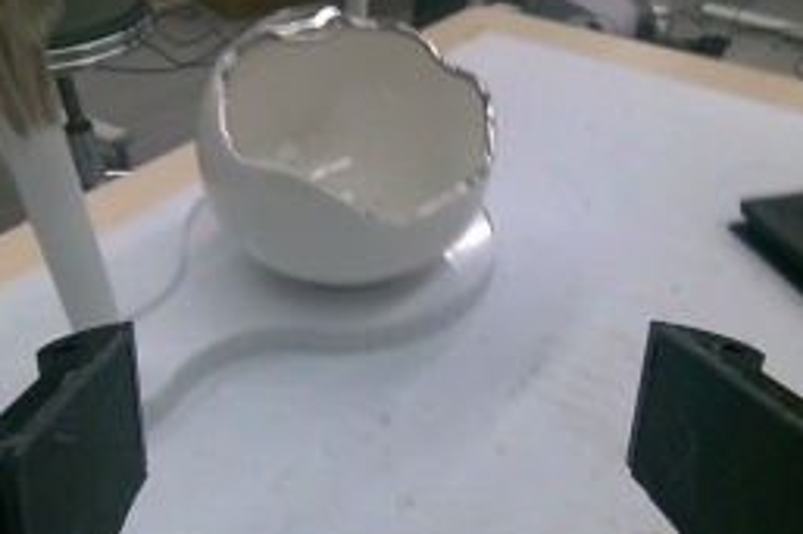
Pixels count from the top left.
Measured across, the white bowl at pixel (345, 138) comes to 12.3 cm.
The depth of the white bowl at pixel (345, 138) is 35.9 cm.
